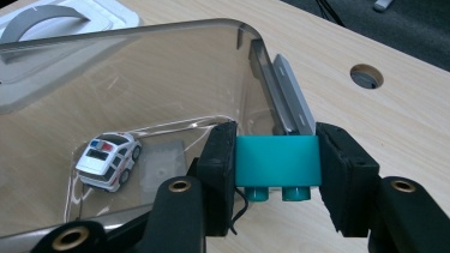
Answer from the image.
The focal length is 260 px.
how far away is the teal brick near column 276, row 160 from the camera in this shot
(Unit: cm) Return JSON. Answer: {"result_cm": 9.3}
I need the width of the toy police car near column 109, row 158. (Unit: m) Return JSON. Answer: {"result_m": 0.047}
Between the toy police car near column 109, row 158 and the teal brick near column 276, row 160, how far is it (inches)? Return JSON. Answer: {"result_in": 8.6}
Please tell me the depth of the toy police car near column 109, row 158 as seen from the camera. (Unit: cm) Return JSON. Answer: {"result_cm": 25.4}
